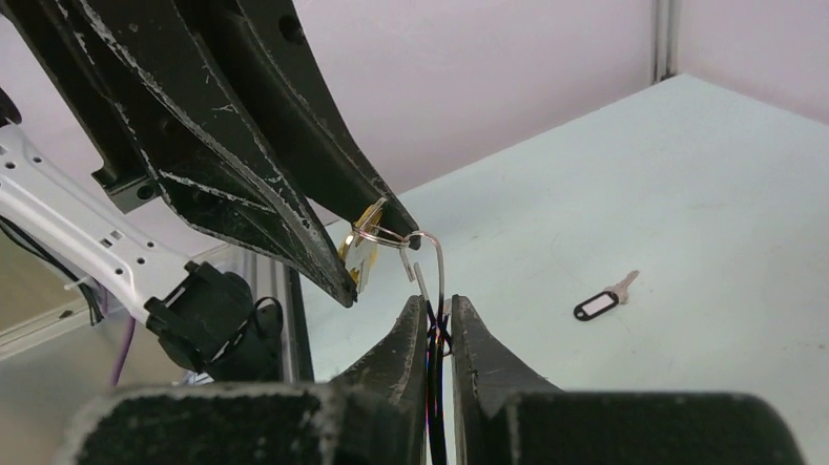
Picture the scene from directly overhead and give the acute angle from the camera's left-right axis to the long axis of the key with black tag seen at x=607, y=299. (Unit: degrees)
22°
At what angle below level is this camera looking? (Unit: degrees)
36°
